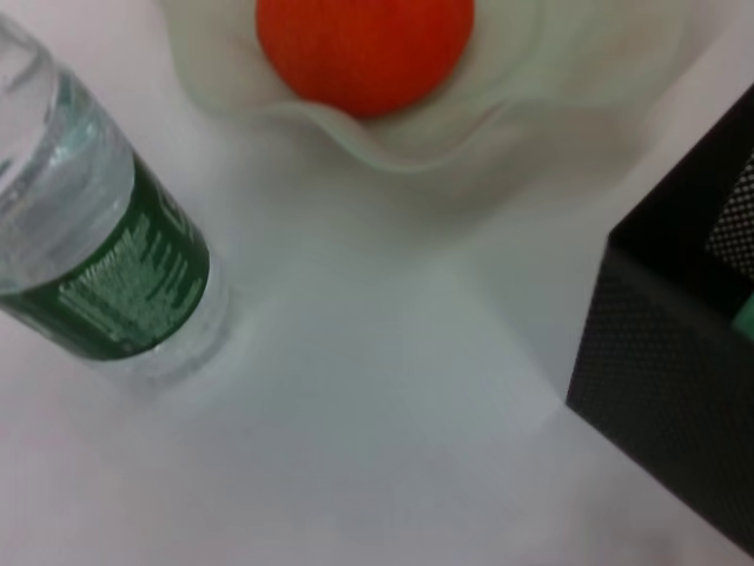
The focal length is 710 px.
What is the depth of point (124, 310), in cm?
20.3
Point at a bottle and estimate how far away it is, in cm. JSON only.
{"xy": [108, 270], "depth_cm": 18.8}
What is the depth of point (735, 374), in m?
0.136
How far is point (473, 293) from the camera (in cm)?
24.8
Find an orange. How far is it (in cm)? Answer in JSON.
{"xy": [365, 58], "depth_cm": 25.4}
